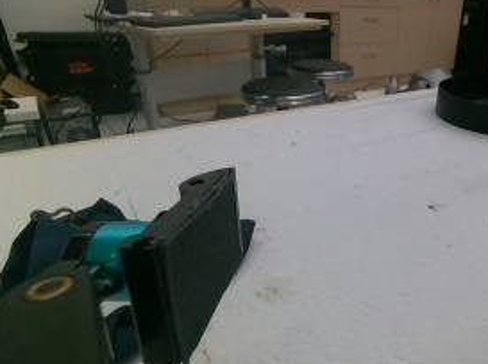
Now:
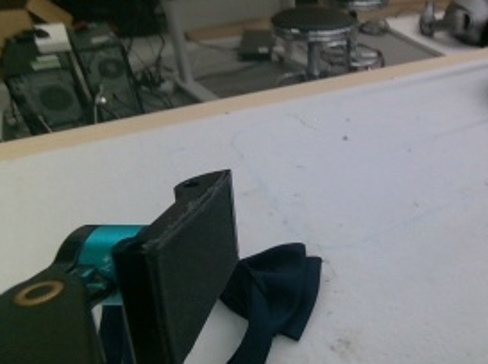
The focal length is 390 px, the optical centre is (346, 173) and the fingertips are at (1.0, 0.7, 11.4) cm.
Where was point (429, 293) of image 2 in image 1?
[364, 249]
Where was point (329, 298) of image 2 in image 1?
[261, 257]
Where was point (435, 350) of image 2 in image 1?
[366, 292]
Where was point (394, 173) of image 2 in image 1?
[337, 166]
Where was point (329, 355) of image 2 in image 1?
[255, 300]
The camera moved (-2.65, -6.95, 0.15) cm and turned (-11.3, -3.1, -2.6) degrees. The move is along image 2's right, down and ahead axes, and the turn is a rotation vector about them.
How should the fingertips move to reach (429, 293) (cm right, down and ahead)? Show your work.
Same point in image 1: (364, 249)
Lens distortion: small
Corrected for the turn = (364, 249) rotated by (11.3, 3.1, 2.6) degrees = (383, 172)
Shift in y = 172 - 293 = -121 px
Pixels from centre = 172 - 173 = -1 px
Depth = (focal length × move down - pixels from centre × move ahead) / shift = (390 × (-6.95) - (-1) × 0.15) / (-121) = (-2710.5 - (-0.15)) / (-121) = -2710.35 / (-121) = 22.4 cm
Right of the camera = (x - centre x) × depth / focal length = (429 - 346) × 22.4 / 390 = 4.8 cm
Down from the camera = (y - centre y) × depth / focal length = (293 - 173) × 22.4 / 390 = 6.9 cm
Offset = (right, down, depth) - fingertips = (4.8, 6.9, 22.4) - (1.0, 0.7, 11.4) = (3.8, 6.2, 11.0) cm
Between the fingers? no
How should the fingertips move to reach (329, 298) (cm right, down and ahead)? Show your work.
Same point in image 1: (261, 257)
Lens distortion: small
Corrected for the turn = (261, 257) rotated by (11.3, 3.1, 2.6) degrees = (283, 175)
Shift in y = 175 - 298 = -123 px
Pixels from centre = 175 - 173 = 2 px
Depth = (focal length × move down - pixels from centre × move ahead) / shift = (390 × (-6.95) - 2 × 0.15) / (-123) = (-2710.5 - 0.3) / (-123) = -2710.8 / (-123) = 22.0 cm
Right of the camera = (x - centre x) × depth / focal length = (329 - 346) × 22.0 / 390 = -1.0 cm
Down from the camera = (y - centre y) × depth / focal length = (298 - 173) × 22.0 / 390 = 7.1 cm
Offset = (right, down, depth) - fingertips = (-1.0, 7.1, 22.0) - (1.0, 0.7, 11.4) = (-2.0, 6.4, 10.6) cm
Between the fingers? no
